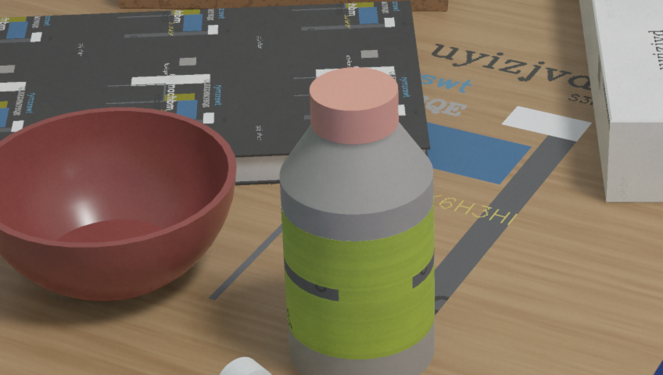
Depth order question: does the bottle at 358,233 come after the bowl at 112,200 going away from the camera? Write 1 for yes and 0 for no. 0
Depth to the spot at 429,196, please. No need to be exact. 27 inches
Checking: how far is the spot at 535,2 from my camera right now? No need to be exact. 38 inches
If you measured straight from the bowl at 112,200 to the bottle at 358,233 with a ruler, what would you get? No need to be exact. 6 inches
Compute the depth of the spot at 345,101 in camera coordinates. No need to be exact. 26 inches
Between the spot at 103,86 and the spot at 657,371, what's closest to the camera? The spot at 103,86
